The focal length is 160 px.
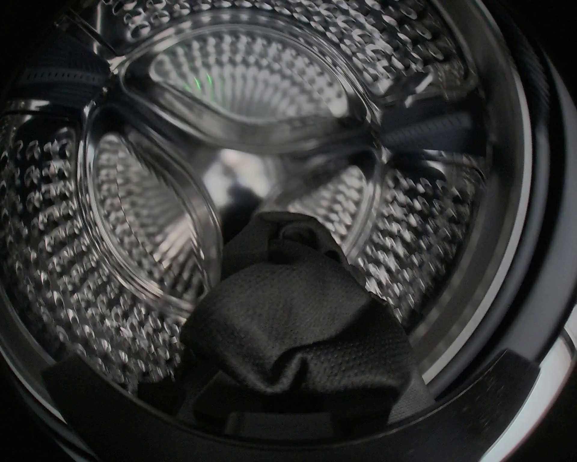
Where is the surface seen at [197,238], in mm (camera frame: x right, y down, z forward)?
(-114, 10, 181)

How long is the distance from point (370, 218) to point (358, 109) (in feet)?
0.63

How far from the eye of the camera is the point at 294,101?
0.557 feet

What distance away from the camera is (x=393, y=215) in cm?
23.6

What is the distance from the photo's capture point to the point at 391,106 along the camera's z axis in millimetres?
173

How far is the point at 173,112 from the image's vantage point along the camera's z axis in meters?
0.12

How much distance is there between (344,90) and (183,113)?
0.23 meters

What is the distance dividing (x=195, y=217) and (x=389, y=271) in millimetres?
292

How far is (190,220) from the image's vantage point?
0.17m

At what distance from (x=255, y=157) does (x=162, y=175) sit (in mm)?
112

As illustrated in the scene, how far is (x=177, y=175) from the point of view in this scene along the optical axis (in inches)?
5.81

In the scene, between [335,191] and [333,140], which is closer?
[333,140]

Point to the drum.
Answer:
(120, 240)

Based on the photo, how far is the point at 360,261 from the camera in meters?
0.28

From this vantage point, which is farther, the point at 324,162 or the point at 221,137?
the point at 324,162

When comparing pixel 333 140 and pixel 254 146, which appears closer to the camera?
pixel 254 146

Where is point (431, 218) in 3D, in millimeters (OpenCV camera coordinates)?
(202, -17, 172)

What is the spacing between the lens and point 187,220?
0.17 metres
